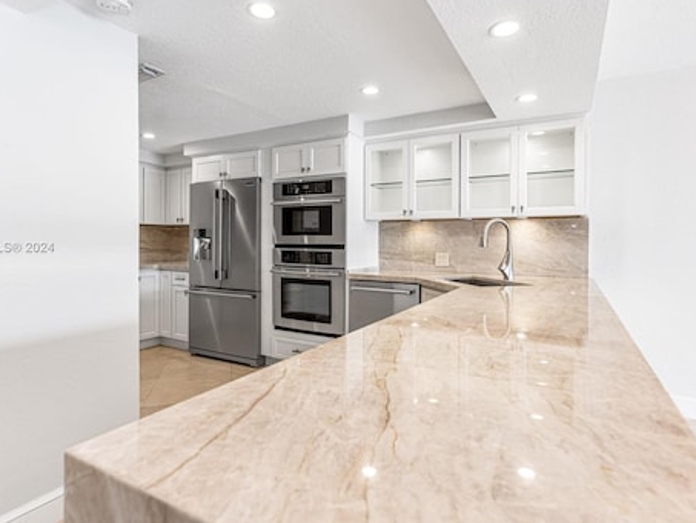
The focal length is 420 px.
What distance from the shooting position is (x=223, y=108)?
10.9 feet

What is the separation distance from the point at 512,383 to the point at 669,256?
9.36 ft

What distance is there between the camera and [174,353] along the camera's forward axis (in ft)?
15.0

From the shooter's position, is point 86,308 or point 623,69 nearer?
point 86,308

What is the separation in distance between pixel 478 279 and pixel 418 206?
2.59ft

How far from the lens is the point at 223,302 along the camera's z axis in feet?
13.8

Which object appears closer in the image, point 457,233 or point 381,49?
point 381,49

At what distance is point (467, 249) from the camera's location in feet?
11.8

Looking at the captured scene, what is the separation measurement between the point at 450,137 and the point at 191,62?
202 centimetres

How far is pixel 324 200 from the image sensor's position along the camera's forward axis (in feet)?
12.0

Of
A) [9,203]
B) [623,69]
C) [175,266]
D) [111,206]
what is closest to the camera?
[9,203]

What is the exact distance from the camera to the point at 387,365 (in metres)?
0.87

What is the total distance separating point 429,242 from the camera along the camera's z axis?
378 centimetres

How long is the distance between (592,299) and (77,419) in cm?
238

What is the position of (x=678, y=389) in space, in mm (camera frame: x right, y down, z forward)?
(2268, 876, 2907)

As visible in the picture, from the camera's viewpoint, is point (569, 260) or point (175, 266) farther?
point (175, 266)

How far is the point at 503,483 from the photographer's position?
433 mm

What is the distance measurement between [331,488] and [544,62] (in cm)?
227

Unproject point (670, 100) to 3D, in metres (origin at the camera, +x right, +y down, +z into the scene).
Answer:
(2.21, -1.10, 2.83)

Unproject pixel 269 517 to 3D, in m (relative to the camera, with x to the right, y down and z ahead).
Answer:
(-0.07, 0.22, 0.38)

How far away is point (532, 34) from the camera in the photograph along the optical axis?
5.80 ft

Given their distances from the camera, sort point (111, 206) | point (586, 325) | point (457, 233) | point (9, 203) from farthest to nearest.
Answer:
point (457, 233), point (111, 206), point (9, 203), point (586, 325)

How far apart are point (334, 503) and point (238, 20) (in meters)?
2.21
